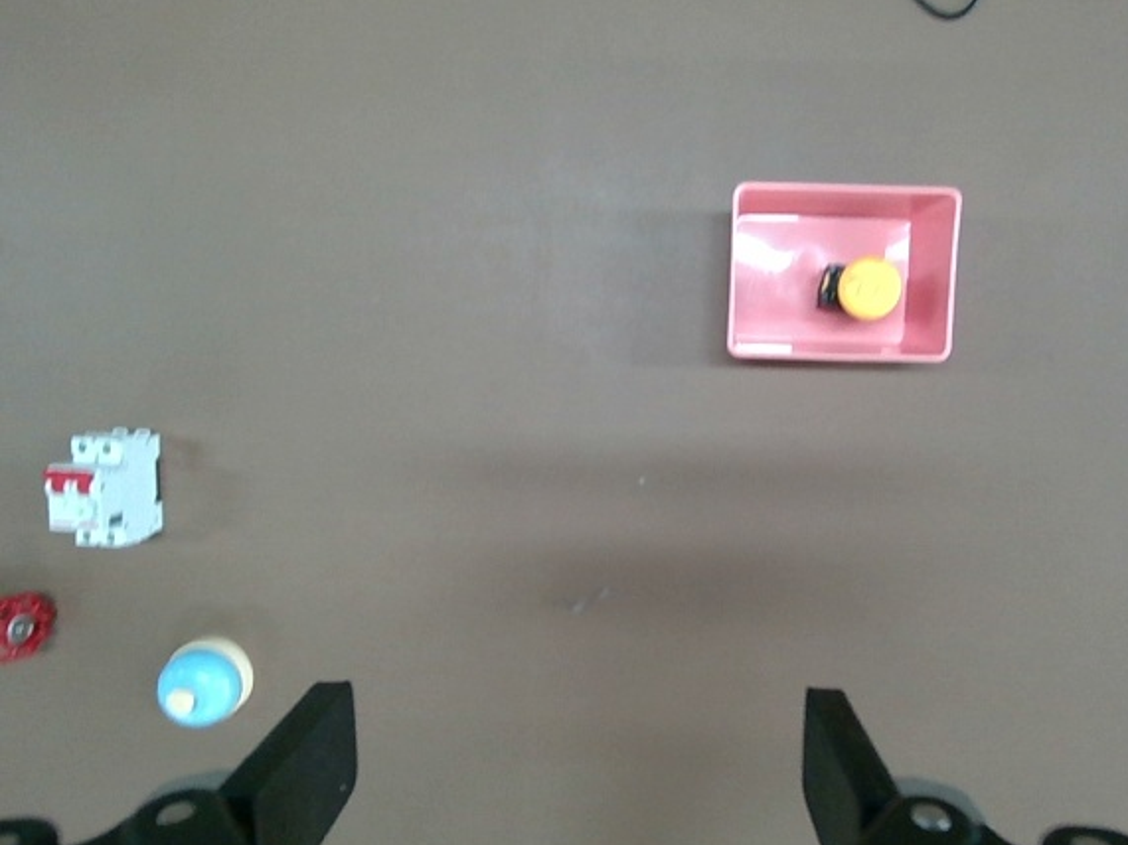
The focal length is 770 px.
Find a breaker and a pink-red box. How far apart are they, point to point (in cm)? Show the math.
Breaker: pixel (103, 490), depth ≈ 52.3 cm
Pink-red box: pixel (761, 277), depth ≈ 55.5 cm
Difference across the image ≈ 48.4 cm
Depth difference = 55.5 - 52.3 = 3.2 cm
Total distance = sqrt(difference across the image^2 + depth difference^2) = sqrt(48.4^2 + 3.2^2) = 48.5 cm
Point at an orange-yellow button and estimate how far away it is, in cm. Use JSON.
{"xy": [868, 289], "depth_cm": 47.9}
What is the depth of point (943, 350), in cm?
49.5
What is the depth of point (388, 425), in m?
0.57
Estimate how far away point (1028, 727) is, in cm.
59.8
